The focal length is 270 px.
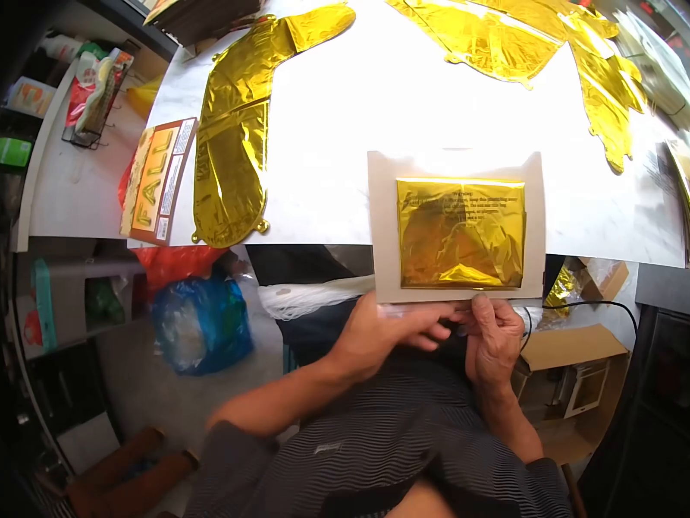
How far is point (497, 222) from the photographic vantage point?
0.765 ft

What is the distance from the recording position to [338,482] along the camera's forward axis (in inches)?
6.46

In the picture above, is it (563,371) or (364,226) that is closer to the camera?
(364,226)

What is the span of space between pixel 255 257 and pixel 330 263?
0.145 metres

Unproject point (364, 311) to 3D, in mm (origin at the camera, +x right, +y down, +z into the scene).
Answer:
(21, 58, 286)

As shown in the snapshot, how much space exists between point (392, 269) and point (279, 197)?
0.505 ft

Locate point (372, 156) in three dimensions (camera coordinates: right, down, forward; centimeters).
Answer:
(2.7, -10.6, 26.1)

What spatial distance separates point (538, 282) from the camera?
0.770 ft

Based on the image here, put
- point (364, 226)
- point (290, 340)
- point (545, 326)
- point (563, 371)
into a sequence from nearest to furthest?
point (364, 226) < point (290, 340) < point (563, 371) < point (545, 326)

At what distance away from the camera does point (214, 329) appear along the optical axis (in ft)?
2.549

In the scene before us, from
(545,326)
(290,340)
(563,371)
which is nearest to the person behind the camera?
(290,340)

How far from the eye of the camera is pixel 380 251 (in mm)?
276

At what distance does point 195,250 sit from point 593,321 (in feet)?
4.849

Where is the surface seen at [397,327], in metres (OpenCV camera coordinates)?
(0.054, 0.071, 0.266)

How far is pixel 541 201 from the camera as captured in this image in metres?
0.220

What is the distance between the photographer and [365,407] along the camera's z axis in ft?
0.943

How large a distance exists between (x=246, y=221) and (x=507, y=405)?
0.399 m

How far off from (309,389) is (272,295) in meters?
0.217

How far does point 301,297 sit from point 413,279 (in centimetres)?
24.2

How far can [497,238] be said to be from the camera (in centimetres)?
23.6

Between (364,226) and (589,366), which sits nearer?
(364,226)

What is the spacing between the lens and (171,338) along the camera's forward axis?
2.705 feet
